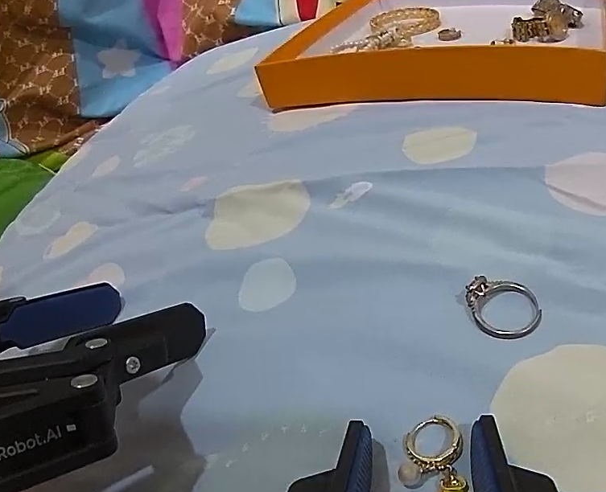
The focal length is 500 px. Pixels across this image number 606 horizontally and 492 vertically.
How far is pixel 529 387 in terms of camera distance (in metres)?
0.119

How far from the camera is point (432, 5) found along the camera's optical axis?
1.338 ft

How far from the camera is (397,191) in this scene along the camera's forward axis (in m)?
0.203

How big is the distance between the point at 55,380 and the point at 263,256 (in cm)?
10.8

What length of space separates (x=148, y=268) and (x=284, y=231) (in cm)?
7.3

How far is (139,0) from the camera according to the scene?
0.643 m

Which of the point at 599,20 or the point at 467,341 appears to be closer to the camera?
the point at 467,341

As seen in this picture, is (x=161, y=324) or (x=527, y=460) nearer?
(x=527, y=460)

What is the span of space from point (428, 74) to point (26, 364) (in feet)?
0.747

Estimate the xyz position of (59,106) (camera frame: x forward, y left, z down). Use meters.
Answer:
(0.627, 0.350, -0.201)

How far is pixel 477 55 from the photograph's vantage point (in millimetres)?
229

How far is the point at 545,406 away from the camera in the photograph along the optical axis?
11.3 cm

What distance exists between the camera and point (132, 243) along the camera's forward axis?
0.258m

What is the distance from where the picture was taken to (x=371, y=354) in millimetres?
148

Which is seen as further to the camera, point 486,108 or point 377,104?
point 377,104

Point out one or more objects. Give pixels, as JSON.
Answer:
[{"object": "gold hoop earring", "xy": [437, 468]}, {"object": "silver ring", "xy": [505, 307]}]

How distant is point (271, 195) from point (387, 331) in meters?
0.107

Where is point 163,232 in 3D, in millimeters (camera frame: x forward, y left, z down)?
(253, 73, -8)
